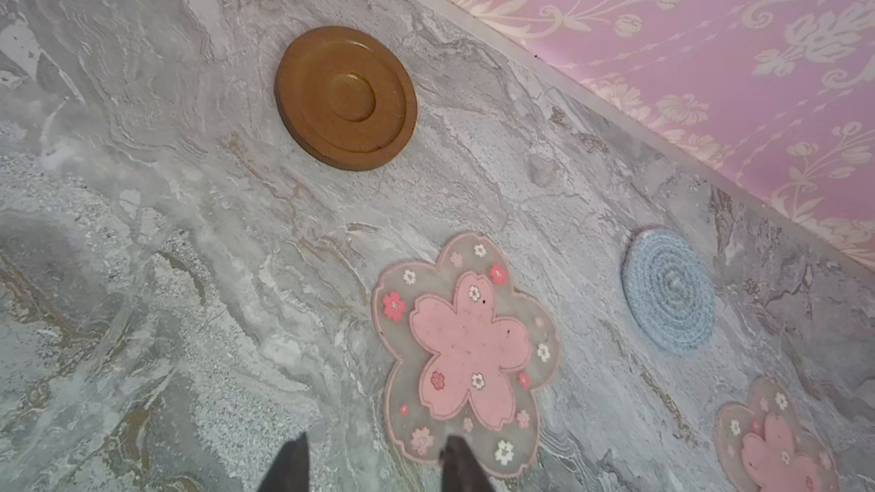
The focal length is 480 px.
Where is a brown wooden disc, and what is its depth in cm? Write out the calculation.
Pixel: (346, 91)
Edges: (290, 43), (399, 152)
Size in the image = sqrt((399 - 290)^2 + (152 - 43)^2) = 154 px
Physical size ≈ 10.9 cm
Distance = focal length * physical size / size in the image = 480 * 10.9 / 154 = 34.0 cm
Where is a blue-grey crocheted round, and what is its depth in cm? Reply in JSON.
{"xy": [668, 286], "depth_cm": 43.1}
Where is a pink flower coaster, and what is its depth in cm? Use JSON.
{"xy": [469, 336], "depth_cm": 34.2}
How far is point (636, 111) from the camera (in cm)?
51.4
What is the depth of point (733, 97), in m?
0.461
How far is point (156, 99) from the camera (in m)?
0.312
